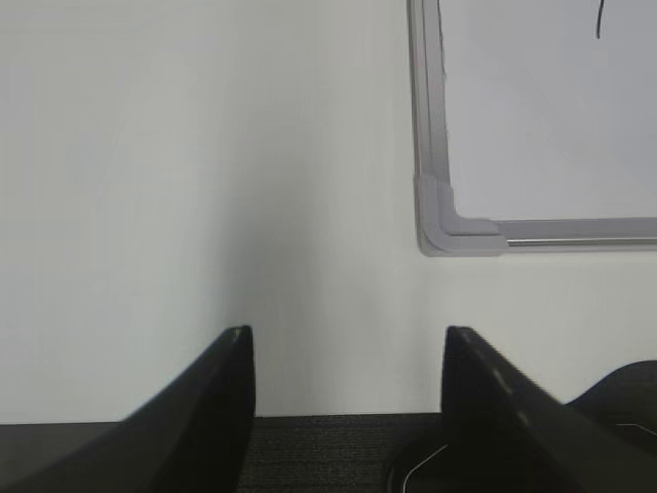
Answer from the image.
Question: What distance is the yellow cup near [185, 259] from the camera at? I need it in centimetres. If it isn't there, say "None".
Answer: None

